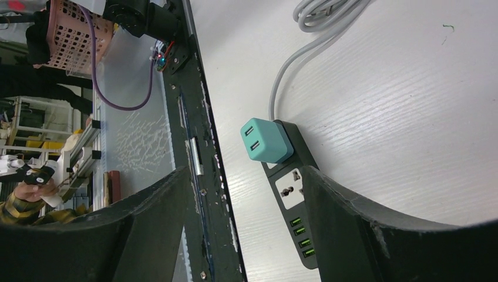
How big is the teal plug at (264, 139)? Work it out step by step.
Real span ≈ 5.2 cm
Edge pixels: (254, 118), (276, 163)
Span in pixels = √((276 - 254)² + (163 - 118)²) = 50 px
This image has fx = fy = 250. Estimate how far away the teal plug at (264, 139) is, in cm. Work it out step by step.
Distance = focal length × real span / span in pixels = 250 × 5.2 / 50 = 26.0 cm
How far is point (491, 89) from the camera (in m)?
0.194
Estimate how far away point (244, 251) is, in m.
0.344
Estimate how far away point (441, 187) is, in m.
0.207
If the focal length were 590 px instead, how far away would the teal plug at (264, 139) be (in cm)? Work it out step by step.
Distance = focal length × real span / span in pixels = 590 × 5.2 / 50 = 61.4 cm
